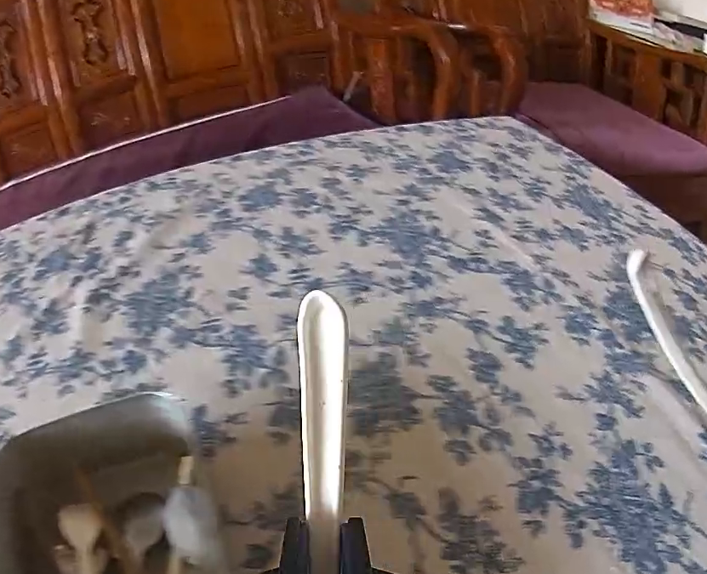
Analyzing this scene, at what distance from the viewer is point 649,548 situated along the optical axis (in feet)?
0.759

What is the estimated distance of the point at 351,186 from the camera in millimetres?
573

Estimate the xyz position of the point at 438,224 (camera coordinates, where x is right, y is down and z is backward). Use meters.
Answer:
(0.081, -0.061, -0.500)

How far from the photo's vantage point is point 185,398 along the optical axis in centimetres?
32.9

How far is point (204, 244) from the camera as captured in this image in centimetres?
48.8

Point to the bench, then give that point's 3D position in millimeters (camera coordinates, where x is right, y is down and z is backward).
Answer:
[270, 121], at (-175, -370, -1101)

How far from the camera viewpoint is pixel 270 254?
0.467m

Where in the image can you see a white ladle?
(324, 422)

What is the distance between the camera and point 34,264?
1.617ft

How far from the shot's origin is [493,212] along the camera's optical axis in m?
0.524

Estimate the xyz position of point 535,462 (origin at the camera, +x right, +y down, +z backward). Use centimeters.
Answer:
(10.9, 9.9, -28.3)

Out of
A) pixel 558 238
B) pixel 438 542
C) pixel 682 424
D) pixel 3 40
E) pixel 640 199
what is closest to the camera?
pixel 438 542

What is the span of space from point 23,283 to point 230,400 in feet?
0.998

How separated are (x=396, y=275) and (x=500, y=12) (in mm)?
1277

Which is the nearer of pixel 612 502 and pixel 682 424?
pixel 612 502

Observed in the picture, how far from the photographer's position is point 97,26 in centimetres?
104.0

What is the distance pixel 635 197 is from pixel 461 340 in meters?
0.371

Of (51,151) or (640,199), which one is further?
(51,151)

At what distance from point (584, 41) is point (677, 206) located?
2.211ft
